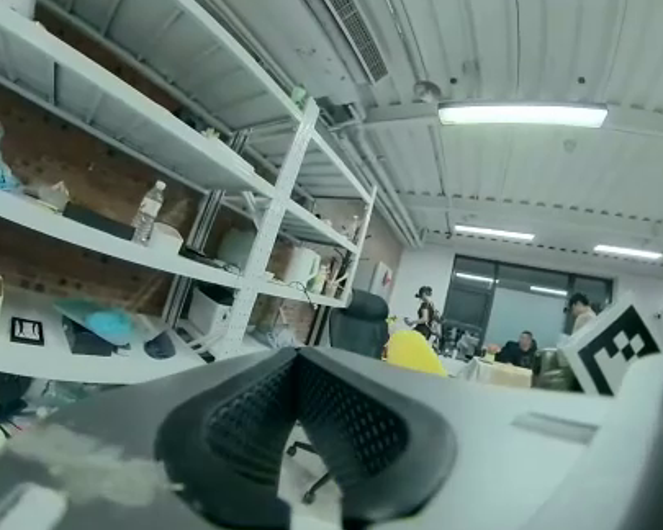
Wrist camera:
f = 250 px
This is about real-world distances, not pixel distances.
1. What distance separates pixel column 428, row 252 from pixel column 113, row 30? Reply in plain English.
About 17.8 feet, straight-line.
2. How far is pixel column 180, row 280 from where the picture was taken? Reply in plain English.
It's 4.1 feet away.
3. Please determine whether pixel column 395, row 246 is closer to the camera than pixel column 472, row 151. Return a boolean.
False
